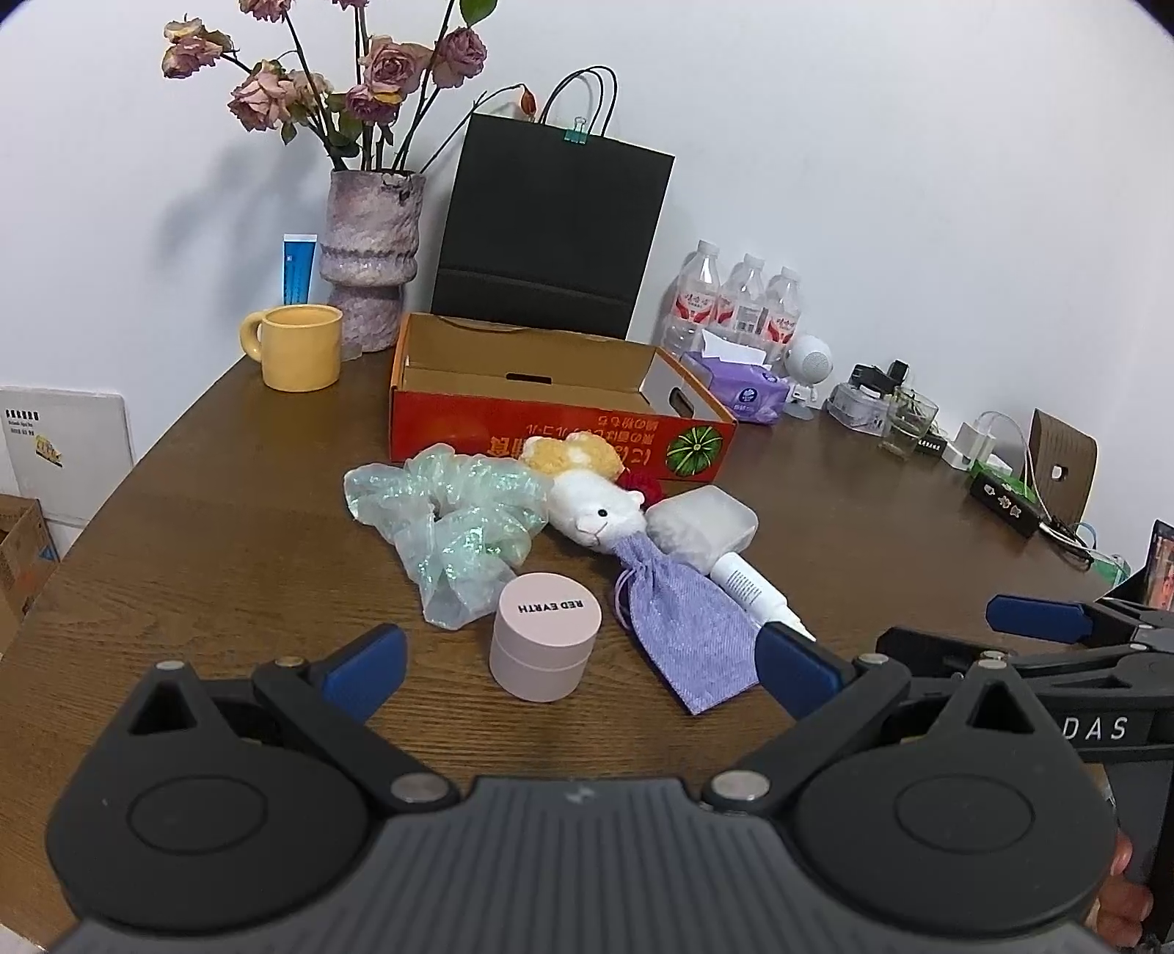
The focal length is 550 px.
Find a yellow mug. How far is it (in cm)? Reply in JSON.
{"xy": [299, 346], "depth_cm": 51.5}
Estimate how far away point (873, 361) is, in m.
0.909
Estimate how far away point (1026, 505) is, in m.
0.699
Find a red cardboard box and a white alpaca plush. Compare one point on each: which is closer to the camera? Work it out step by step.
Red cardboard box: at (442, 402), depth ~ 44.3 cm
White alpaca plush: at (593, 511), depth ~ 39.3 cm
Comparison: 39.3 < 44.3
Closer to the camera: white alpaca plush
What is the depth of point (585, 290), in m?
0.662
